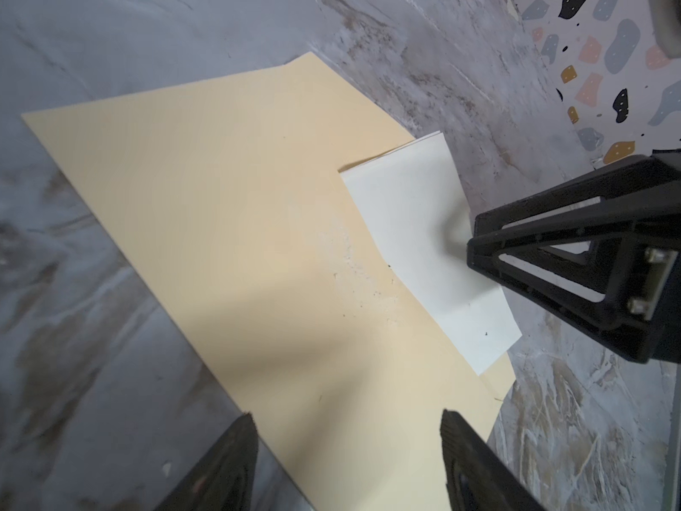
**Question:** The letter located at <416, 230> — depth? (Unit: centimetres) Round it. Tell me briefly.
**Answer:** Relative to the camera, the letter located at <416, 230> sits at a depth of 17 centimetres.

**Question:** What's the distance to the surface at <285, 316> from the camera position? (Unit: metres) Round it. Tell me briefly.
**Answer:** The camera is separated from the surface at <285, 316> by 0.12 metres.

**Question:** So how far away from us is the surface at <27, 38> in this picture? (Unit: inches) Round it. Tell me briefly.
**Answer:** The distance between the lens and the surface at <27, 38> is 4 inches.

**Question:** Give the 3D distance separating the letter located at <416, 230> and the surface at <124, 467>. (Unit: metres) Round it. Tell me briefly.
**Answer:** Straight-line distance, the letter located at <416, 230> to the surface at <124, 467>: 0.16 metres.

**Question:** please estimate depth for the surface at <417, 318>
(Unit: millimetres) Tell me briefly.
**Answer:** The camera is separated from the surface at <417, 318> by 156 millimetres.

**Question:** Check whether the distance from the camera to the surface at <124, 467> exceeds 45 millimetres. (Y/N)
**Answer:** Y

